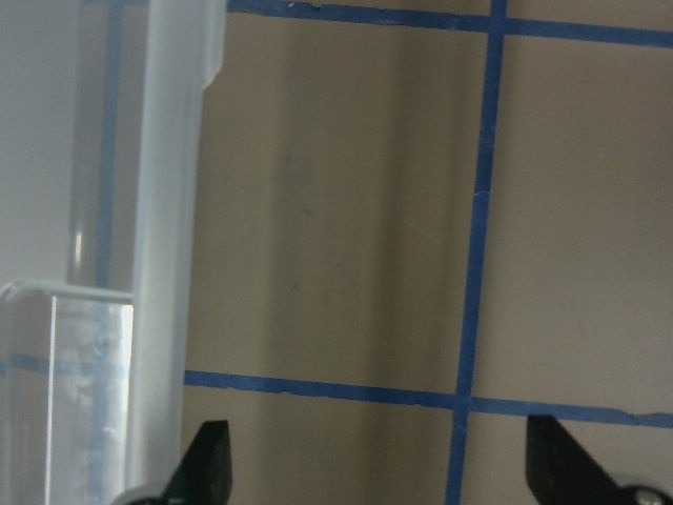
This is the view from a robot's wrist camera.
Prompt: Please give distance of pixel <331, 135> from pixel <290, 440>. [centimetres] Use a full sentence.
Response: Pixel <331, 135> and pixel <290, 440> sit about 20.4cm from each other.

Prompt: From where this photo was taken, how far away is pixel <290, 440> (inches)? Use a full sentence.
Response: The range from the camera to pixel <290, 440> is 12.9in.

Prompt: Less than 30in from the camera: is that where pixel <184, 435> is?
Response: yes

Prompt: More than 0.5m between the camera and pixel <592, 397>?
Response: no

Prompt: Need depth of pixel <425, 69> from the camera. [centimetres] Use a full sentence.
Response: From where the picture was taken, pixel <425, 69> is about 30.8cm away.

